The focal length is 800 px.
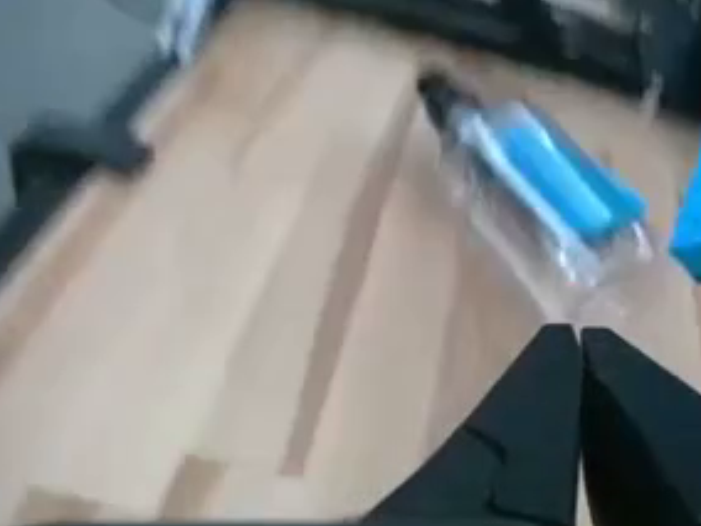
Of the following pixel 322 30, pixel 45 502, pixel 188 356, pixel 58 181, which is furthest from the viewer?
pixel 322 30

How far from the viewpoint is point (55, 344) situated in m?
0.349

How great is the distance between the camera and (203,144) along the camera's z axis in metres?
0.459

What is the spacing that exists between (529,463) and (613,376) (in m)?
0.023

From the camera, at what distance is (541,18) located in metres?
0.590

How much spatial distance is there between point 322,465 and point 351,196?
0.554ft

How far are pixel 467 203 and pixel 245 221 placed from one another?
0.411 ft

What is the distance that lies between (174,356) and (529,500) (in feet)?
1.000

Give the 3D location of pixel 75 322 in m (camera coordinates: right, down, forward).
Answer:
(-0.110, 0.024, 0.359)

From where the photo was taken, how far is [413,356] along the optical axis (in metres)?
0.371

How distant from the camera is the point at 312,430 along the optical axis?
0.336 metres

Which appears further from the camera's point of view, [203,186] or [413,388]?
[203,186]

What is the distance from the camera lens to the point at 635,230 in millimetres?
462

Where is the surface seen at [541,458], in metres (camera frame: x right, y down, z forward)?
(0.016, 0.017, 0.068)

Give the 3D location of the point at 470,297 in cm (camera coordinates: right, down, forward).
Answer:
(6.1, 1.7, 40.5)

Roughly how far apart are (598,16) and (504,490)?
65.3 centimetres

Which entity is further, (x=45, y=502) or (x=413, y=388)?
(x=413, y=388)

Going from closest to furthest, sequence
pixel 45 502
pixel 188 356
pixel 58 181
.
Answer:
1. pixel 45 502
2. pixel 188 356
3. pixel 58 181

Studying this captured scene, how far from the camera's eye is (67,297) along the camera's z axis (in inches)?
14.49

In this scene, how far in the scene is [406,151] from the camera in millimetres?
486

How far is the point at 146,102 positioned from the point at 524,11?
0.983 feet

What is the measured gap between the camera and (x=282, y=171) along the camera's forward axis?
45.5 cm

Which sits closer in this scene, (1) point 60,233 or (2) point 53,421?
(2) point 53,421
